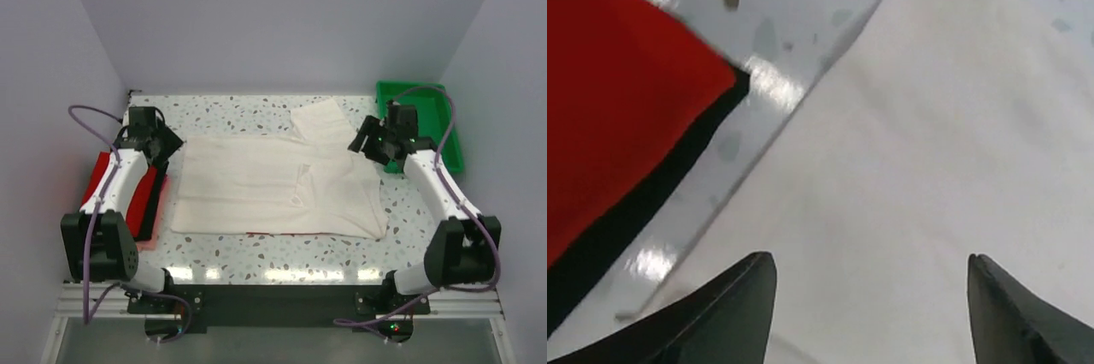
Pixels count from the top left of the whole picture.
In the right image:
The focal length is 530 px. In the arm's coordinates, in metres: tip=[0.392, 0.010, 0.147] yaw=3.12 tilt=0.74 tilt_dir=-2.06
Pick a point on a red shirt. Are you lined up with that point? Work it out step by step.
Red shirt: pixel (554, 105)
Going straight down, the gripper lands at: (778, 177)
Error right in the image ≈ -0.079 m
Error up in the image ≈ 0.044 m
Image right, in the arm's axes = (cos(yaw), sin(yaw)) = (cos(3.12), sin(3.12)) = (-1.000, 0.022)
Image up, in the arm's axes = (-sin(yaw), cos(yaw)) = (-0.022, -1.000)
Move = error right × image right + error up × image up = -0.079 × (-1.000, 0.022) + 0.044 × (-0.022, -1.000) = (0.078, -0.046) m
Goal = tip + move = (0.392, 0.010) + (0.078, -0.046) = (0.470, -0.036) m
Distance to move = √(0.078² + (-0.046)²) = 0.091 m
Lined up (within 0.02 m)? 0.091 ≥ 0.02, so no
